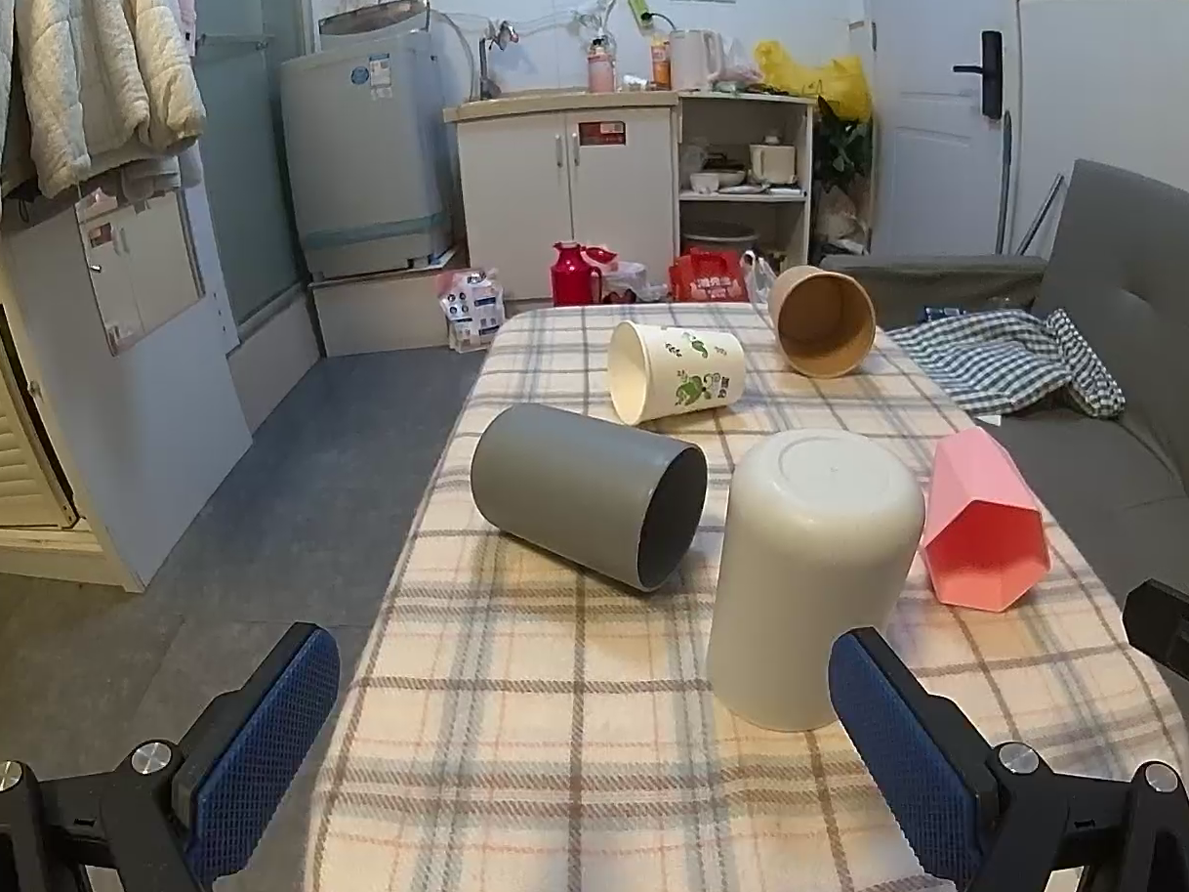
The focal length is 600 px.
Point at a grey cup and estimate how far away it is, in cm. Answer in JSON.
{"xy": [612, 498], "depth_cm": 25.5}
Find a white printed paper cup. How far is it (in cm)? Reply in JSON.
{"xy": [661, 370], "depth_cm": 38.3}
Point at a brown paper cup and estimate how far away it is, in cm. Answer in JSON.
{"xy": [824, 313], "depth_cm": 50.4}
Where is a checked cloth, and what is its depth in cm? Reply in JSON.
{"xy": [542, 811], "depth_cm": 18.9}
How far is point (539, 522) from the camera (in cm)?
27.9
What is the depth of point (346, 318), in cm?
196.5
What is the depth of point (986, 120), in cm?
117.4
